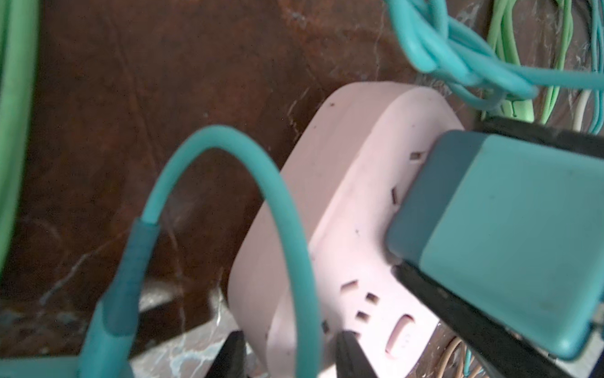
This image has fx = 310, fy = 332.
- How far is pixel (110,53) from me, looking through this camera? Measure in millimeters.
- 67 millimeters, roughly.
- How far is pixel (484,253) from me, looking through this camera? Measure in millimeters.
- 75 millimeters, roughly.
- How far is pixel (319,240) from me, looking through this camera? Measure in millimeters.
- 81 millimeters, roughly.
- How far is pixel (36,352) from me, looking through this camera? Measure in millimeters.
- 75 millimeters, roughly.
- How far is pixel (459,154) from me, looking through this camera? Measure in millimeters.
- 88 millimeters, roughly.
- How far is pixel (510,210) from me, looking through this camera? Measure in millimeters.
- 75 millimeters, roughly.
